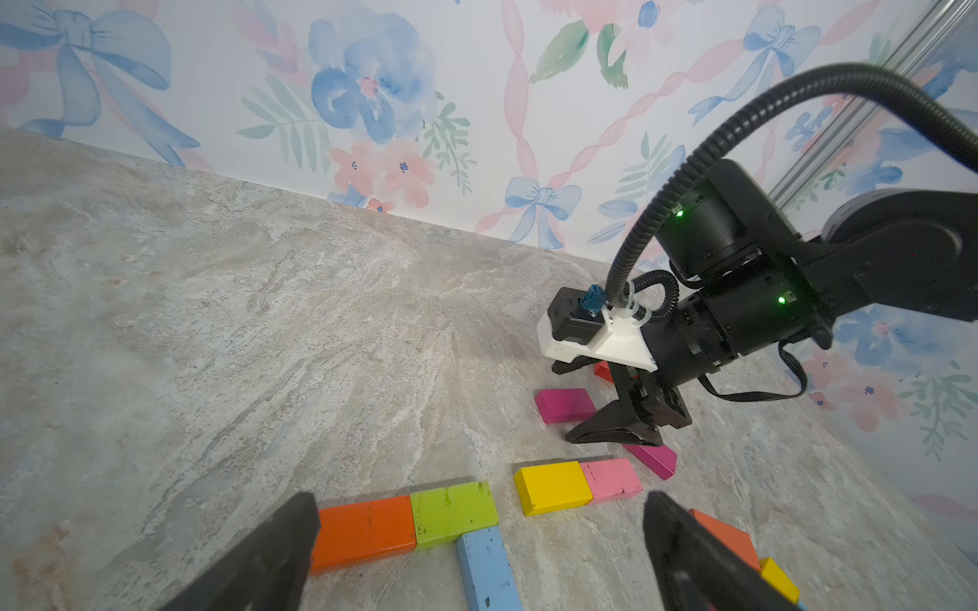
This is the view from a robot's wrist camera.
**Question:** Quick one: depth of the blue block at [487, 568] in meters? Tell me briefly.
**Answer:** 0.212 meters.

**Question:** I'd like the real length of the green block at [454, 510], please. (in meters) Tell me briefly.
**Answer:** close to 0.057 meters

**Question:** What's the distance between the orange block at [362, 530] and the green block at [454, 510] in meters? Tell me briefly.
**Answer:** ~0.058 meters

